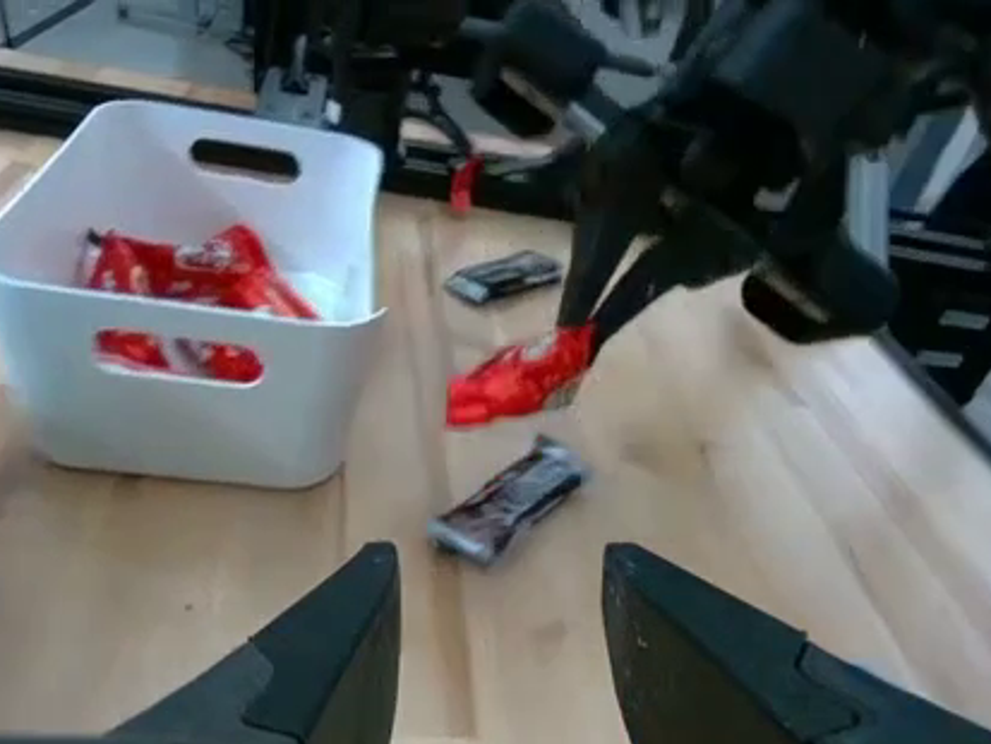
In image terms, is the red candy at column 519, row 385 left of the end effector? no
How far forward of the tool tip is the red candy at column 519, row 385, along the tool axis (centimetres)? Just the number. 14.8
